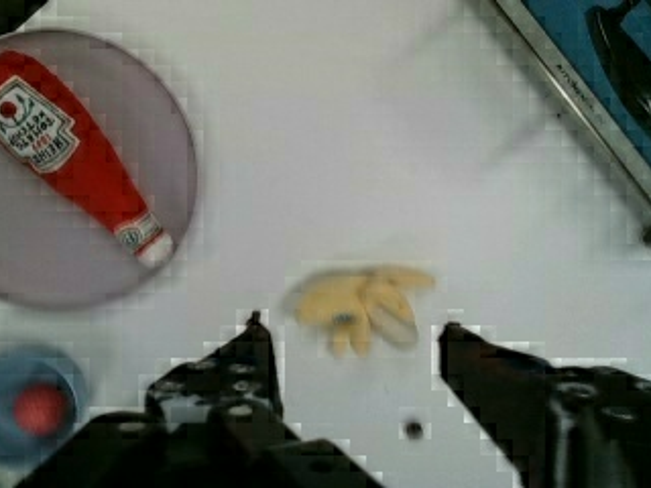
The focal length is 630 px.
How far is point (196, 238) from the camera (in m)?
0.580
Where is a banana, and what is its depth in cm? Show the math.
Position in the image: (361, 303)
Opposite edges: (356, 269), (365, 354)
Span in the image = √((365 − 356)² + (354 − 269)²) = 85 px
True span ≈ 7.9 cm
Depth = focal length × true span / span in the image = 630 × 7.9 / 85 = 58.6 cm
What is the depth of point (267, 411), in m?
0.111
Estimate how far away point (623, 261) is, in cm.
58.1
